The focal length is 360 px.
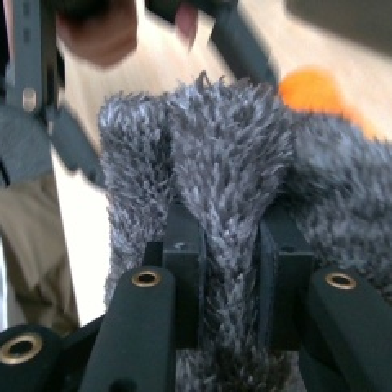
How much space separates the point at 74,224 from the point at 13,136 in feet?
3.843

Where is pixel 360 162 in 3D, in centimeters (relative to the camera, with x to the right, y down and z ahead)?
(3.7, -0.8, 8.0)

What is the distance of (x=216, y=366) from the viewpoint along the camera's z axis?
0.081 metres

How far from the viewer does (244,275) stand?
0.078 meters

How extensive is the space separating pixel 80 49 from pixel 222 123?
14.0 cm

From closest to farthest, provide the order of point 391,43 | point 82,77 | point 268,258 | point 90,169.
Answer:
1. point 268,258
2. point 90,169
3. point 391,43
4. point 82,77

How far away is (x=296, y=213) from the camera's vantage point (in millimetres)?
88

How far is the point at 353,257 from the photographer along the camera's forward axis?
8.6cm

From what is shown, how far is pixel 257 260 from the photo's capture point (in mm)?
79

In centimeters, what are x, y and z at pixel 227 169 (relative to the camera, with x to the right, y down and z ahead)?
(0.7, -0.6, 7.6)

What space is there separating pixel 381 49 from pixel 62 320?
380 mm

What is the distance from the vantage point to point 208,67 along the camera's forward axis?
1.048 feet

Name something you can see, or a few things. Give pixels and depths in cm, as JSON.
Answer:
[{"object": "grey cloth", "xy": [248, 164], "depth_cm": 7.6}]

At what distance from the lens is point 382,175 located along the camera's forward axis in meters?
0.079

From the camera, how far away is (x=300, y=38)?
1.078ft

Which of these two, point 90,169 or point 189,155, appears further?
point 90,169

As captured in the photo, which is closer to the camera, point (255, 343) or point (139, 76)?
point (255, 343)
